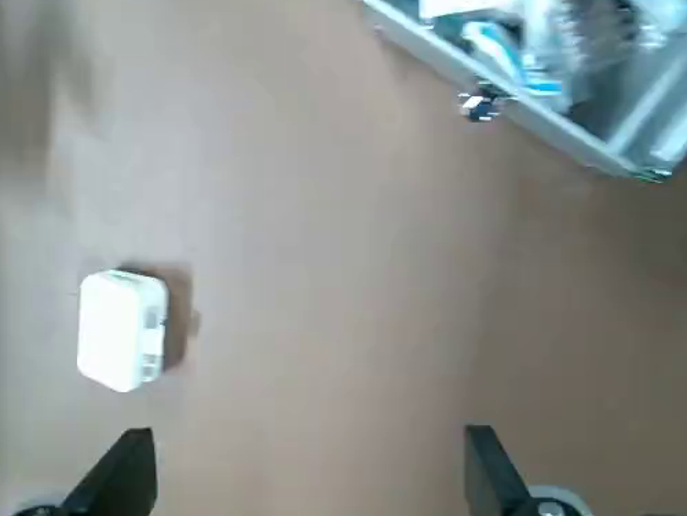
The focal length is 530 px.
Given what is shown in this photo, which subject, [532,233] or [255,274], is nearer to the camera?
[532,233]

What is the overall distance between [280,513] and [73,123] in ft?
1.509

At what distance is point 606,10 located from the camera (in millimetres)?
403

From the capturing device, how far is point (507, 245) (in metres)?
0.482

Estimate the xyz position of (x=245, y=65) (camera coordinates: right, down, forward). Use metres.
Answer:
(-0.091, -0.179, 0.489)

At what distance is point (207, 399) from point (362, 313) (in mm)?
194

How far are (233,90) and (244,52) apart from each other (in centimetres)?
3.5

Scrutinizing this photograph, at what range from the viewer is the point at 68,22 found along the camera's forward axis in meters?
0.509

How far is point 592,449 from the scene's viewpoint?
1.661 feet

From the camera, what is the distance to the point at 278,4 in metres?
0.473

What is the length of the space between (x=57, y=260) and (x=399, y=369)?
0.375 meters

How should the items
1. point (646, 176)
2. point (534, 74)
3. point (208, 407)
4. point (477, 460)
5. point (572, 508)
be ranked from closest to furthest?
point (572, 508) → point (477, 460) → point (646, 176) → point (534, 74) → point (208, 407)

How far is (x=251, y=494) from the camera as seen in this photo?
0.577 metres

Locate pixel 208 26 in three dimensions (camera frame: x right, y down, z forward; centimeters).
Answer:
(-12.5, -21.5, 48.8)

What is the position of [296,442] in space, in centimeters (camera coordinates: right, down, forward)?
(-4.9, 19.1, 55.6)

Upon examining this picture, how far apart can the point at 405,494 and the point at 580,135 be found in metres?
0.391

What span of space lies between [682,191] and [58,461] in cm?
69.9

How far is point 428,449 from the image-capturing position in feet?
1.750

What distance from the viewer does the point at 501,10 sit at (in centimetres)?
38.9

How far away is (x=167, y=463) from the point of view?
0.587m

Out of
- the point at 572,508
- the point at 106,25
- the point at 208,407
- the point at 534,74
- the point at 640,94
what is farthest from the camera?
the point at 208,407

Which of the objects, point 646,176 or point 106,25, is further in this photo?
point 106,25

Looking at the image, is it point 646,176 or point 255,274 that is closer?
point 646,176
